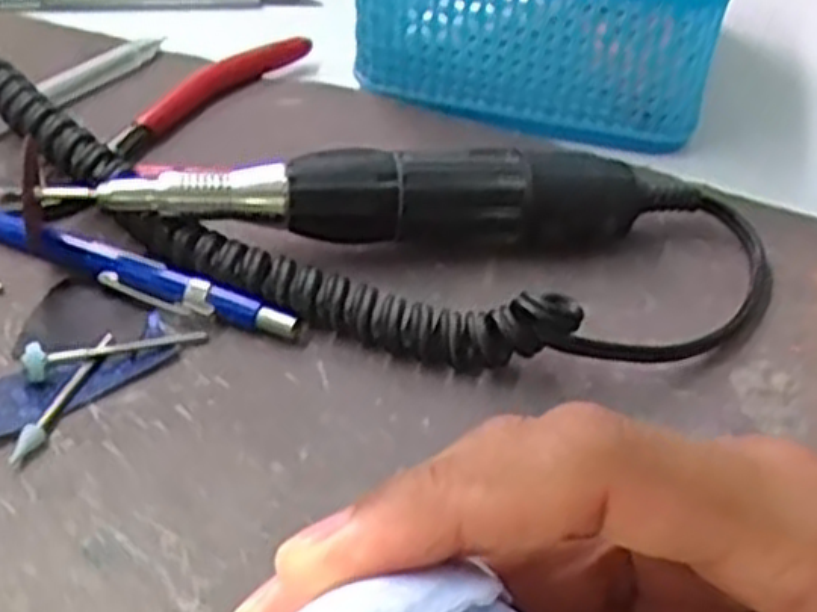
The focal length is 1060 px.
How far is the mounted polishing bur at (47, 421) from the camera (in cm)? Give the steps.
Edge pixels: (87, 360), (12, 466)
Actual size: about 3.3 cm
Size in the image = sqrt((87 - 12)^2 + (466 - 360)^2) = 130 px
Distance = focal length * actual size / size in the image = 1060 * 3.3 / 130 = 26.9 cm
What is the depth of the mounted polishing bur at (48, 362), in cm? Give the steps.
Edge pixels: (19, 356), (205, 343)
Actual size: about 4.9 cm
Size in the image = sqrt((205 - 19)^2 + (356 - 343)^2) = 186 px
Distance = focal length * actual size / size in the image = 1060 * 4.9 / 186 = 27.9 cm
